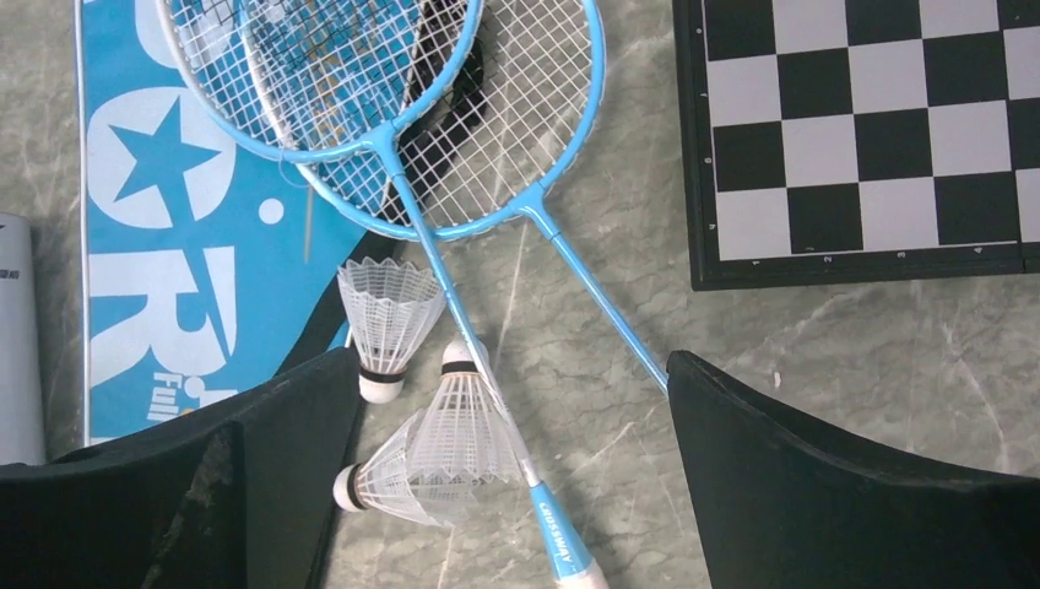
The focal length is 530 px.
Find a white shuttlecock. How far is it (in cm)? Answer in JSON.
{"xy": [391, 293], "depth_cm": 29.0}
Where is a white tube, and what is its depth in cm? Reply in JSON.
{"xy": [20, 346], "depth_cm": 34.4}
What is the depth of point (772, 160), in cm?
27.9
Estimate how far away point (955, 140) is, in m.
0.27
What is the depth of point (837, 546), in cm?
6.6
